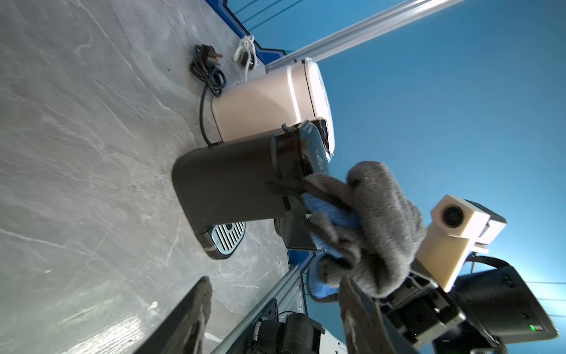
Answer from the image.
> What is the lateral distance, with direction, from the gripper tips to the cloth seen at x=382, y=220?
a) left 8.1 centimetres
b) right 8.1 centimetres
b) right 8.1 centimetres
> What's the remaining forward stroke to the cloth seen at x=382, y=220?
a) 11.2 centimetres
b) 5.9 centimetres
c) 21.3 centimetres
b) 5.9 centimetres
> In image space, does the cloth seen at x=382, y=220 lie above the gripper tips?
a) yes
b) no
a) yes
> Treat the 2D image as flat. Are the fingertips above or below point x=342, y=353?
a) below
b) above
b) above
